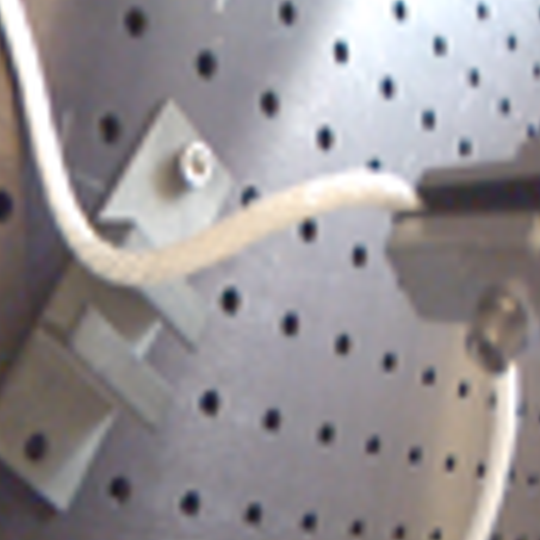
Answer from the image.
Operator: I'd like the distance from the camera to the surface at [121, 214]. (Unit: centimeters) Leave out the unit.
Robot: 17.6
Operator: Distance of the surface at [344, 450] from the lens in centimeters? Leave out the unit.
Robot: 23.5
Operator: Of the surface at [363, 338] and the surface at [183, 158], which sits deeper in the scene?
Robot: surface at [363, 338]
